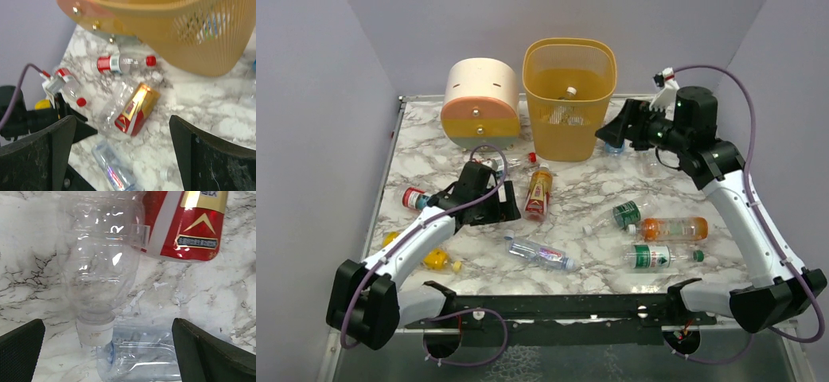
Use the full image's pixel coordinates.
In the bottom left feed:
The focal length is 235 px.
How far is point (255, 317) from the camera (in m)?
0.338
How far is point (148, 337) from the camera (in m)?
0.271
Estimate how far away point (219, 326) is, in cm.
31.4
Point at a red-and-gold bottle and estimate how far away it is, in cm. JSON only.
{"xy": [188, 210], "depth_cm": 16.2}
